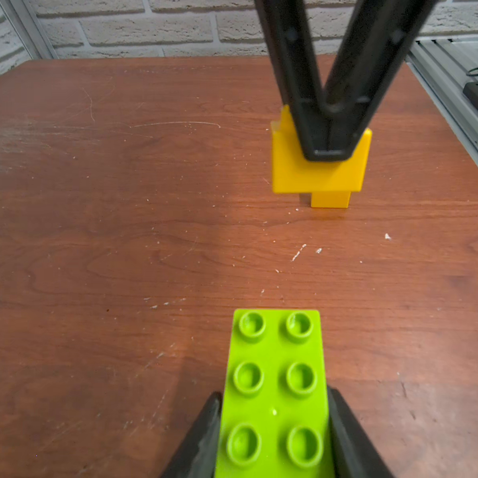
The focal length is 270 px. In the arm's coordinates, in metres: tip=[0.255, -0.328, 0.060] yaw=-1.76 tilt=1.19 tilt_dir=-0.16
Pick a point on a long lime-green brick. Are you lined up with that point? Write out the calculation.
Long lime-green brick: pixel (274, 384)
Spot straight below the gripper: (277, 397)
Error right in the image ~ 0.000 m
Error up in the image ~ 0.001 m
Image right, in the arm's axes = (cos(yaw), sin(yaw)) = (cos(-1.76), sin(-1.76)) = (-0.188, -0.982)
Image up, in the arm's axes = (-sin(yaw), cos(yaw)) = (0.982, -0.188)
Move = error right * image right + error up * image up = 0.000 * (-0.188, -0.982) + 0.001 * (0.982, -0.188) = (0.001, 0.000) m
Target = tip + move = (0.255, -0.328) + (0.001, 0.000) = (0.256, -0.328) m
Length of the move = sqrt(0.001**2 + 0.000**2) = 0.001 m
Lined up (within 0.02 m)? 0.001 < 0.02, so yes
